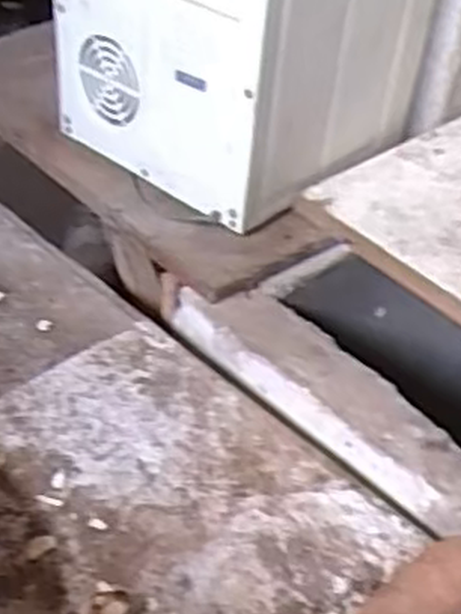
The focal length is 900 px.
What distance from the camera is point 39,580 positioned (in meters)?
0.67

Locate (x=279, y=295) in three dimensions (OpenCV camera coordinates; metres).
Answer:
(0.050, -0.010, 0.952)

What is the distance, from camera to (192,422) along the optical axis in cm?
81.0

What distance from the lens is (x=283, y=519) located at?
2.406ft

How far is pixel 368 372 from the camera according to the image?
2.822 feet

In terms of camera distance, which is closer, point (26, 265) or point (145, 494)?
point (145, 494)

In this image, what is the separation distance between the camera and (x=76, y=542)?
697 millimetres

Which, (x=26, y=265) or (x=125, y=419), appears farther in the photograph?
(x=26, y=265)

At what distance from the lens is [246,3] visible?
0.83m

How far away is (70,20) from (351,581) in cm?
67.9

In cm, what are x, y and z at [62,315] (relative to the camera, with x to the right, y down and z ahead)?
(-17.3, 0.9, 91.0)

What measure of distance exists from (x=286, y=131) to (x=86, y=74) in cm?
23.9

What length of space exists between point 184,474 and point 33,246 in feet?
1.22

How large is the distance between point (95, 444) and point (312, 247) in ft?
1.14

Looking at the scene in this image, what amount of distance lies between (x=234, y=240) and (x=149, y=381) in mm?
207

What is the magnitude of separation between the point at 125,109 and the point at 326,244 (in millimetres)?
272

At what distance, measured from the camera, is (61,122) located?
3.631 feet

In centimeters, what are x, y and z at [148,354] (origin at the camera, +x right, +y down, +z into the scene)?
(-8.1, 4.7, 87.5)

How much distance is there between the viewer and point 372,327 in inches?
44.86

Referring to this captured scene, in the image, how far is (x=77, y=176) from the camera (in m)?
1.06

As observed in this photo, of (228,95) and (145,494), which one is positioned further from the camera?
(228,95)
